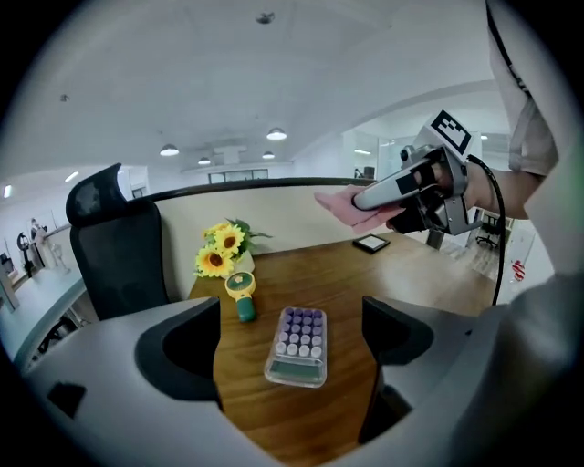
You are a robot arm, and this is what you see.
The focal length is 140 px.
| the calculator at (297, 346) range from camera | 0.2 m. |
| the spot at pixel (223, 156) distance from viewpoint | 4.8 m. |
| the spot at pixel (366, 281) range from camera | 0.4 m. |
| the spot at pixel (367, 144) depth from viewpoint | 3.3 m. |
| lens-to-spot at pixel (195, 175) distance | 4.8 m. |
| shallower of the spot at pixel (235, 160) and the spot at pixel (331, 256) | The spot at pixel (331, 256). |
